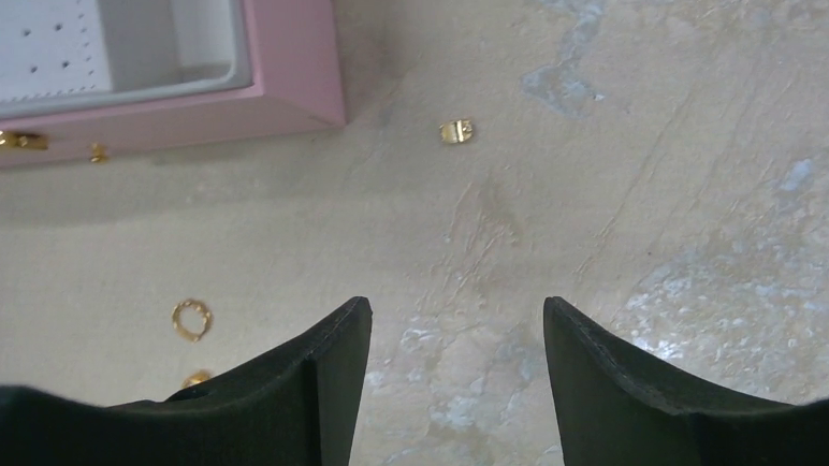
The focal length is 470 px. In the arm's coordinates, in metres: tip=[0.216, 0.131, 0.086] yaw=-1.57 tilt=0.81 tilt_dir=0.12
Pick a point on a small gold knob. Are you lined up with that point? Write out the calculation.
Small gold knob: at (24, 141)
Where the gripper would land if it went straight down: (478, 275)
Error right in the picture ≈ -0.156 m
Error up in the picture ≈ 0.057 m
Picture right, in the arm's axes = (cos(yaw), sin(yaw)) = (cos(-1.57), sin(-1.57)) = (0.001, -1.000)
Picture up, in the arm's axes = (-sin(yaw), cos(yaw)) = (1.000, 0.001)
Move = error right × picture right + error up × picture up = -0.156 × (0.001, -1.000) + 0.057 × (1.000, 0.001) = (0.057, 0.156) m
Goal = tip + move = (0.216, 0.131) + (0.057, 0.156) = (0.273, 0.287) m
Distance to move = √(0.057² + 0.156²) = 0.166 m
Lined up (within 0.02 m)? 0.166 ≥ 0.02, so no
